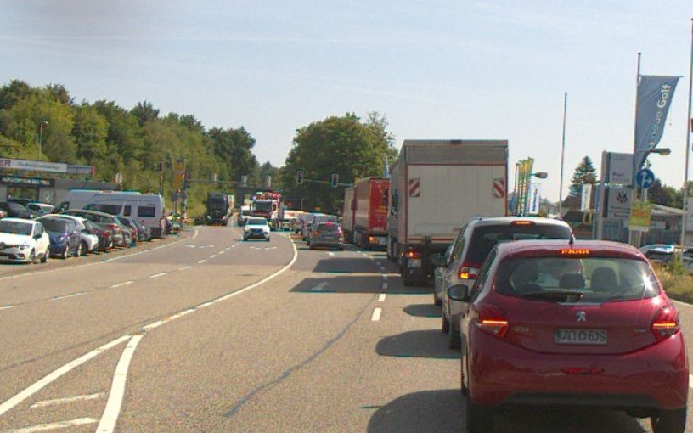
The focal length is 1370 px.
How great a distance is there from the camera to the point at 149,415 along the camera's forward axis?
37.2 feet

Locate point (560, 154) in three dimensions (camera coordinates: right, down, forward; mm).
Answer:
(10186, -2838, 65412)

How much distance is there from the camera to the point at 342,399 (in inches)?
499

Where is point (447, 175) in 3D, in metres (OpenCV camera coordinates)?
(2.54, -0.99, 34.50)

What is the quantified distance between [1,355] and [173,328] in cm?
473

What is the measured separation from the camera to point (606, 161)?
55894mm

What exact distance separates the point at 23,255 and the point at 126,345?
92.5 feet

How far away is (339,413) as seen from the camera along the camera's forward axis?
38.4 ft

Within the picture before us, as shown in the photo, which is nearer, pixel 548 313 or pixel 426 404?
pixel 548 313

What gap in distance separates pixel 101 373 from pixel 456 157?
20982 millimetres

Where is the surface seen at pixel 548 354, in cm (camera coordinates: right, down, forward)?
(150, 97, 1020)

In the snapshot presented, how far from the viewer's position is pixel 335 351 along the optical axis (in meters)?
17.5

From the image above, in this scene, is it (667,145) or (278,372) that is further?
(667,145)

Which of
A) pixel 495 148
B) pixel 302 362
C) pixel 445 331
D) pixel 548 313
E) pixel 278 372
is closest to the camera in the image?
pixel 548 313

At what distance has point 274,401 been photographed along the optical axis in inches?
492

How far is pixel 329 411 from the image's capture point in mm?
11940

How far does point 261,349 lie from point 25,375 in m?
4.03

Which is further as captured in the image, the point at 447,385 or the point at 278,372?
the point at 278,372

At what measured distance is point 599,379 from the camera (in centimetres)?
1010

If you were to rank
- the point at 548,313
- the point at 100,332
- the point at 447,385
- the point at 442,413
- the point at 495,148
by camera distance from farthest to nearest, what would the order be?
the point at 495,148
the point at 100,332
the point at 447,385
the point at 442,413
the point at 548,313

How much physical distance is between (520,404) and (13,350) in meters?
8.31

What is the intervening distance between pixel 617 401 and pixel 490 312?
113cm

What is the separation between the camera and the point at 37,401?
1228 centimetres
